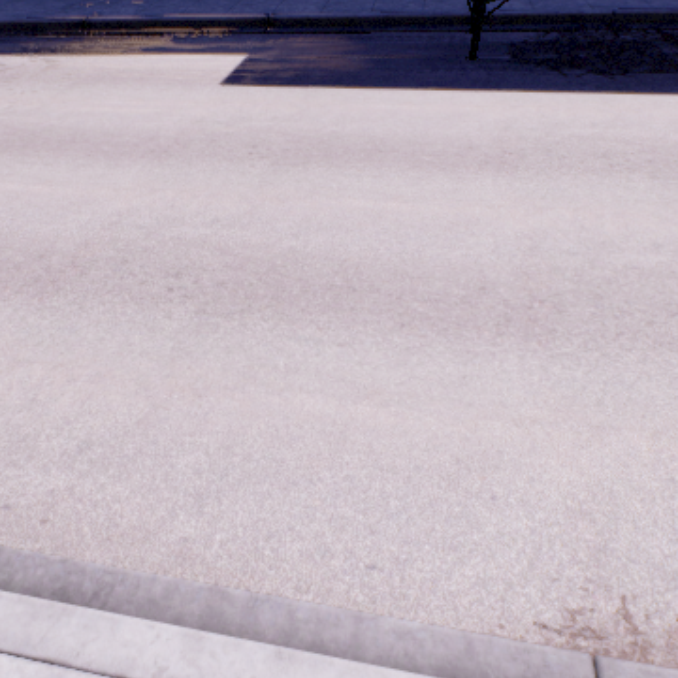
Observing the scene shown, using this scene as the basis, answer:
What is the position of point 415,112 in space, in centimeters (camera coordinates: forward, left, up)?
(1068, -119, 376)

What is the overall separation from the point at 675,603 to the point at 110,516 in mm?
3616

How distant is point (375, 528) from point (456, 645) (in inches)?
35.5

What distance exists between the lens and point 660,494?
4.46 metres

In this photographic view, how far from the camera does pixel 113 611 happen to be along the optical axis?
3.41 m

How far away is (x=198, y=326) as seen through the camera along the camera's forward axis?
5.81m

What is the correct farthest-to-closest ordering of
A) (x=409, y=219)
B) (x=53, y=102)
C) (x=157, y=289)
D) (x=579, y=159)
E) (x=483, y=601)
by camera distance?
(x=53, y=102) > (x=579, y=159) > (x=409, y=219) > (x=157, y=289) > (x=483, y=601)

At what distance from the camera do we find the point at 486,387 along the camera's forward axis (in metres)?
5.27

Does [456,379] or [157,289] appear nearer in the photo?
[456,379]

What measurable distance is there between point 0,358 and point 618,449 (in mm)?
5314

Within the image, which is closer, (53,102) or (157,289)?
(157,289)

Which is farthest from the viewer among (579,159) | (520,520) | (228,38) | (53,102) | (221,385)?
(228,38)

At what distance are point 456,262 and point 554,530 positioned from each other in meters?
3.40

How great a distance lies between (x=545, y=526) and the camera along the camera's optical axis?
418 cm

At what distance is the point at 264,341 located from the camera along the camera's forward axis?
18.5 feet

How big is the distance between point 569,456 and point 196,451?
2.79 meters

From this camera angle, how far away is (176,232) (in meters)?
7.30

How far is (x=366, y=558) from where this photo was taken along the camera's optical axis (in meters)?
3.90

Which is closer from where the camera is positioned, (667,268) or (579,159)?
(667,268)

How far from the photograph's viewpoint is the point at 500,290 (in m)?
6.43

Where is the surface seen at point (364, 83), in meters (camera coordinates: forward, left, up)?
(11.97, -0.38, 4.79)

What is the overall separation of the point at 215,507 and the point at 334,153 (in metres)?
6.52

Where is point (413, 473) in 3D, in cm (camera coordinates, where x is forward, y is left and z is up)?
(448, -52, -100)
